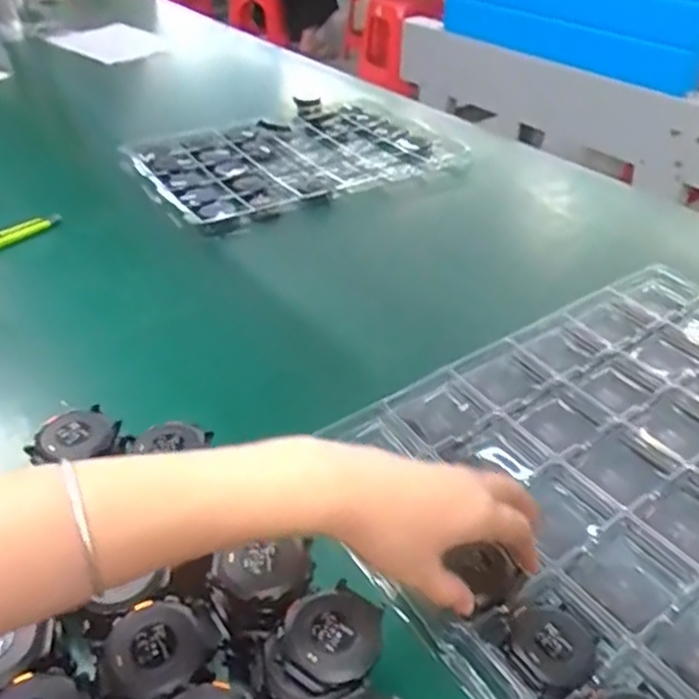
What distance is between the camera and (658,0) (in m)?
1.487

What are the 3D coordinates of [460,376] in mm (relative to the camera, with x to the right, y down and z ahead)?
(94, 23, 557)

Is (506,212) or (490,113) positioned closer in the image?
(506,212)

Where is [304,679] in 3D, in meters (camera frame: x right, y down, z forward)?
(-0.021, 0.155, 0.311)

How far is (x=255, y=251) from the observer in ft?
2.854

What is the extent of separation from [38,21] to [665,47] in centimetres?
156.4

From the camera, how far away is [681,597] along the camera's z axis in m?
0.408

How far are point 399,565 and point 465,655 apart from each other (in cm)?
9.4

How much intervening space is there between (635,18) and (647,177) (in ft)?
1.211

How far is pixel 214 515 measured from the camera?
281mm

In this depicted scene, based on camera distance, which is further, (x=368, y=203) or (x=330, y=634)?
(x=368, y=203)

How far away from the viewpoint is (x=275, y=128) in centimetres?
104.1

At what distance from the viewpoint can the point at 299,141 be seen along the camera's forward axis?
3.357ft

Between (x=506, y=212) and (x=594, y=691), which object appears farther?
(x=506, y=212)

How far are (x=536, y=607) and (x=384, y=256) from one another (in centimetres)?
66.9

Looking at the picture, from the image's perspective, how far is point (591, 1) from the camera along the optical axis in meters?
1.530

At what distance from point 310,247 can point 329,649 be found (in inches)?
26.19

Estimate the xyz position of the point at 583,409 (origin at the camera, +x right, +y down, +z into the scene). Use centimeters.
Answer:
(19.4, 4.9, 54.7)

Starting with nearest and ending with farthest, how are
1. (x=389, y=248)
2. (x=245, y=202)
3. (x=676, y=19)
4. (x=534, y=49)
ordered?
(x=245, y=202) < (x=389, y=248) < (x=676, y=19) < (x=534, y=49)

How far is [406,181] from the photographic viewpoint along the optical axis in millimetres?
936

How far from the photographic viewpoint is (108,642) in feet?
1.052

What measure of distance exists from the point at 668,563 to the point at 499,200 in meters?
0.694

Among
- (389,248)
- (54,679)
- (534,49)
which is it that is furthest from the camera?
(534,49)
